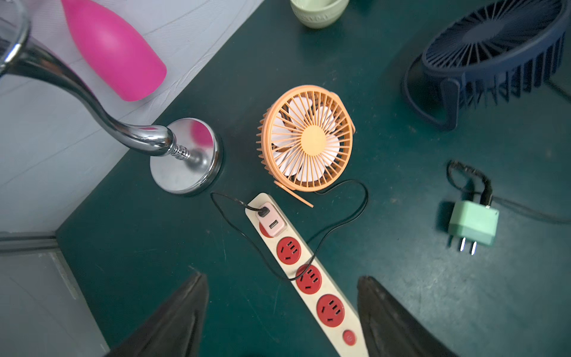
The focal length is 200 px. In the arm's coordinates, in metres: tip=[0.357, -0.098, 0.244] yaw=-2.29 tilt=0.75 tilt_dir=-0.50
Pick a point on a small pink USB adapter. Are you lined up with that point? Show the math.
Small pink USB adapter: at (269, 220)
Spot straight below the gripper: (313, 246)
Offset right in the image ≈ -0.061 m
Offset up in the image ≈ 0.037 m
Image right, in the arm's axes = (cos(yaw), sin(yaw)) = (cos(-2.29), sin(-2.29)) = (-0.659, -0.752)
Image up, in the arm's axes = (-sin(yaw), cos(yaw)) = (0.752, -0.659)
Move = offset right · image right + offset up · image up = -0.061 · (-0.659, -0.752) + 0.037 · (0.752, -0.659) = (0.068, 0.021) m
New position = tip + move = (0.357, -0.098) + (0.068, 0.021) = (0.425, -0.077) m
Length of the move = √(0.068² + 0.021²) = 0.071 m
Lined up (within 0.02 m)? 0.071 ≥ 0.02, so no
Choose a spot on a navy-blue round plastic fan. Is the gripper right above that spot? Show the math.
Navy-blue round plastic fan: at (494, 49)
Spot straight below the gripper: (313, 246)
Offset right in the image ≈ 0.218 m
Offset up in the image ≈ 0.204 m
Image right, in the arm's axes = (cos(yaw), sin(yaw)) = (cos(-2.29), sin(-2.29)) = (-0.659, -0.752)
Image up, in the arm's axes = (-sin(yaw), cos(yaw)) = (0.752, -0.659)
Move = offset right · image right + offset up · image up = 0.218 · (-0.659, -0.752) + 0.204 · (0.752, -0.659) = (0.010, -0.298) m
New position = tip + move = (0.357, -0.098) + (0.010, -0.298) = (0.367, -0.396) m
Length of the move = √(0.010² + (-0.298)²) = 0.298 m
Lined up (within 0.02 m)? 0.298 ≥ 0.02, so no
